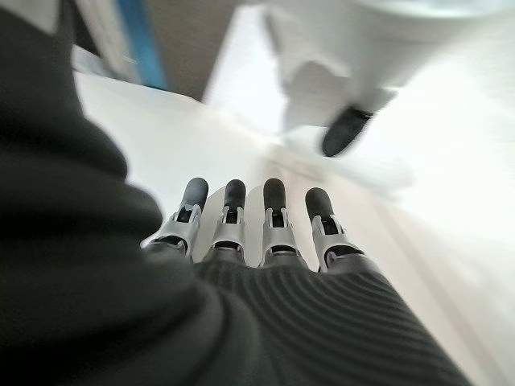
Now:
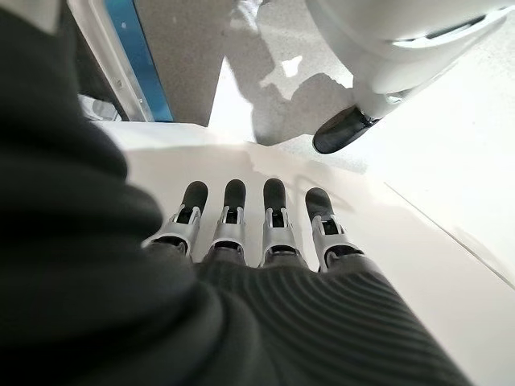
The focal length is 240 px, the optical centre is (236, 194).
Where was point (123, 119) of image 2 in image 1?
[112, 76]
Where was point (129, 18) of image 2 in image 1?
out of view
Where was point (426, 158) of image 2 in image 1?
[421, 168]
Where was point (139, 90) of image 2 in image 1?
[130, 47]
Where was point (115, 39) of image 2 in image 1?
out of view
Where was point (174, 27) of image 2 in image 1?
out of view
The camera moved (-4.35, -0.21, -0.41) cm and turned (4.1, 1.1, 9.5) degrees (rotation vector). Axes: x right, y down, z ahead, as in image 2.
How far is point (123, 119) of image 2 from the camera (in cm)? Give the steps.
Match in image 1: (112, 76)
Lens distortion: small
With the camera's turn undone = (112, 76) rotated by (-4.1, -1.1, -9.5) degrees = (94, 117)
Parallax in x = 94 - 123 = -29 px
Pixels from centre = 94 - 236 = -142 px
Depth = (focal length * move right - pixels from centre * move ahead) / parallax = (240 * (-4.35) - (-142) * (-0.41)) / (-29) = (-1044 - 58.22) / (-29) = -1102.22 / (-29) = 38.0 cm
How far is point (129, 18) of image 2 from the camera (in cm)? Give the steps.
Match in image 1: out of view, so can't triangulate
Estimated depth: about 29.9 cm
